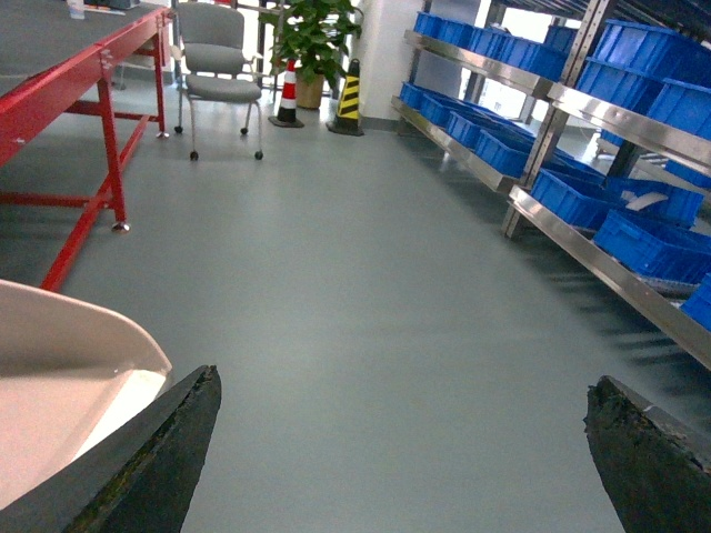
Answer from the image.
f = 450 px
1. What distance separates the tray at [66, 379] from the camera?
0.23 m
2. Point [619, 229] is how far from the camera?
2.05 m
3. What's the camera depth reading for point [103, 324]?
0.24 m
